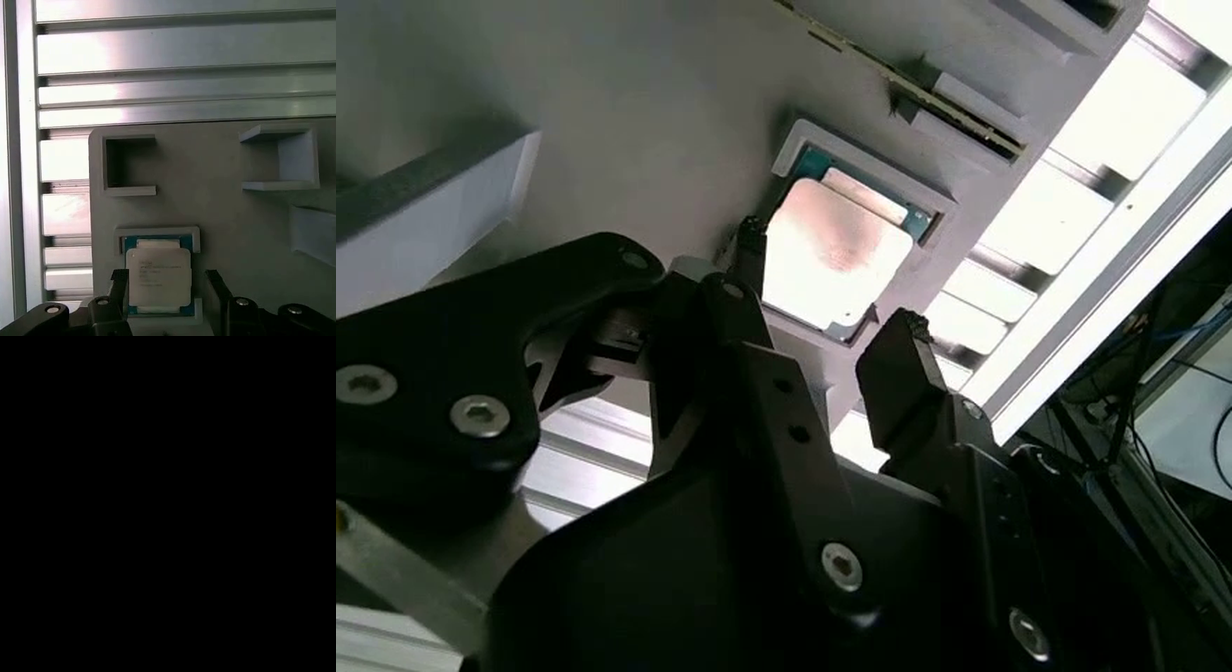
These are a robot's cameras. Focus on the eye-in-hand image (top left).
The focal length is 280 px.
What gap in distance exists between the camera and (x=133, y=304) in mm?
182

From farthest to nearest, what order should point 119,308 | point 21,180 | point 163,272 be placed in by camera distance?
point 21,180
point 163,272
point 119,308

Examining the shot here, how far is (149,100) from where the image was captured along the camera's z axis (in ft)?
0.68

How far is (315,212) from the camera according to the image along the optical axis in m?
0.18

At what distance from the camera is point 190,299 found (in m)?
0.19

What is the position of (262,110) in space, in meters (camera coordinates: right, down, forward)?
(0.070, -0.042, 0.211)

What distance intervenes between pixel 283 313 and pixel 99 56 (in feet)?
0.64

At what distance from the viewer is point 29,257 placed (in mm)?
201

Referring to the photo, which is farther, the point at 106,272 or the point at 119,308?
the point at 106,272

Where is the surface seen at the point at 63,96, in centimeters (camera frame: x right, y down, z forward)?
(-7.9, -5.4, 20.5)

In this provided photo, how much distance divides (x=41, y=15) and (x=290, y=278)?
26.6 centimetres

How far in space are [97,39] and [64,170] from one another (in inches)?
4.01

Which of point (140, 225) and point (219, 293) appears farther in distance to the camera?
point (140, 225)

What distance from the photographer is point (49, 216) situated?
0.664 ft

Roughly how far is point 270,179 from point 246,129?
0.04 m

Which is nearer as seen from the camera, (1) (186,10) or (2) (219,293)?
(2) (219,293)

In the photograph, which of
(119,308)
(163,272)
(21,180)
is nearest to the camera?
(119,308)

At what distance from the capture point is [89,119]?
206 millimetres

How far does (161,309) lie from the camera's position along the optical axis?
18.5 cm

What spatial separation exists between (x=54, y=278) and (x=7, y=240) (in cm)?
4.5

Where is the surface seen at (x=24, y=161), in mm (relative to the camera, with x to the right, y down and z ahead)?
(-108, -5, 202)

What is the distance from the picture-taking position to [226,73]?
0.696 feet

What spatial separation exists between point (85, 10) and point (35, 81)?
65mm
